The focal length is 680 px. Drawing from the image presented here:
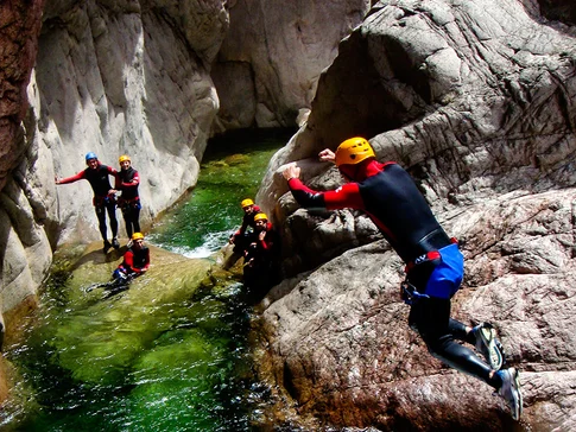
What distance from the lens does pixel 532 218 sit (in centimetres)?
775

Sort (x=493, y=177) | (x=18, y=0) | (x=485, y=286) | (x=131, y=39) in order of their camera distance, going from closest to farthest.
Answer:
(x=18, y=0) < (x=485, y=286) < (x=493, y=177) < (x=131, y=39)

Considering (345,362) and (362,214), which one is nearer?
(345,362)

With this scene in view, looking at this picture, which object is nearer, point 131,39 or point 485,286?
point 485,286

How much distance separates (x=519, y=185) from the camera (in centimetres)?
880

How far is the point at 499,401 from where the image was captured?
667 cm

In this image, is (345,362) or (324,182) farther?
(324,182)

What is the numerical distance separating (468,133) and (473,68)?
36.8 inches

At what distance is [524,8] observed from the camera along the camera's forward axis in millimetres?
9659

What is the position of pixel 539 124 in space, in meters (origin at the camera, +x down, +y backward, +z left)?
(-1.20, -8.82, -3.29)

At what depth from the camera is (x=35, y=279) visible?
1131cm

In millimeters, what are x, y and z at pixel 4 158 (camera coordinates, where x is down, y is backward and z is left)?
(-581, -6874, 2862)

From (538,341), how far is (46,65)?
10280 mm

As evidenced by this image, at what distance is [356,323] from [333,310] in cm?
49

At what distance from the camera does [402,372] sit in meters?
7.48

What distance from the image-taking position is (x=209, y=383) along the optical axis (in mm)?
8748

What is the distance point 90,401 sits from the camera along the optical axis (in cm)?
849

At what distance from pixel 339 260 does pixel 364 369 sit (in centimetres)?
199

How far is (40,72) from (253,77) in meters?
12.7

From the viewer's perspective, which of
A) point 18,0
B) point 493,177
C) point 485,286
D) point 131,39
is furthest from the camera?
point 131,39

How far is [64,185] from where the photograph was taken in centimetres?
1293

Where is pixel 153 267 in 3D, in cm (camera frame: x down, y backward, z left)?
(92, -1207, 238)

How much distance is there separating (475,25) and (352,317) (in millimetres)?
4534
